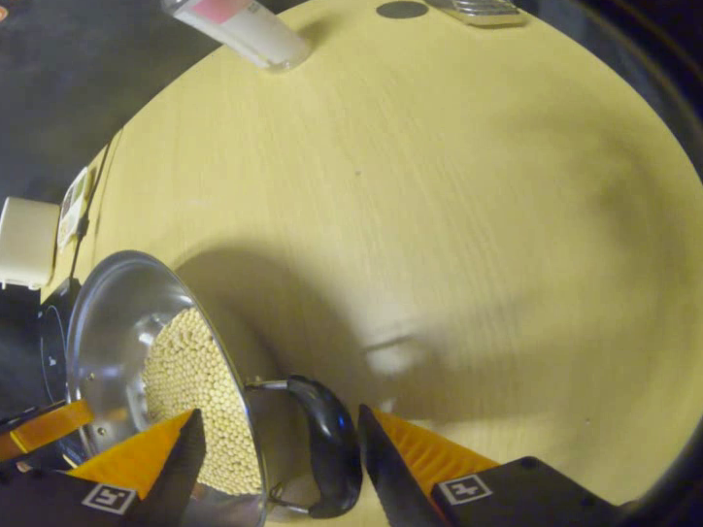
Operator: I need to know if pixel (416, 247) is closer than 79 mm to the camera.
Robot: no
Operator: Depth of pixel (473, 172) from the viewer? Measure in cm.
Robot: 17.0 cm
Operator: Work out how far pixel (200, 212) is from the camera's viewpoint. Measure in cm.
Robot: 26.2 cm
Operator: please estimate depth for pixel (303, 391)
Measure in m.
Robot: 0.117 m
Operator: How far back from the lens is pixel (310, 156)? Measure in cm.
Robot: 22.0 cm
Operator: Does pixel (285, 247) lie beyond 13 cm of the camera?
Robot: yes
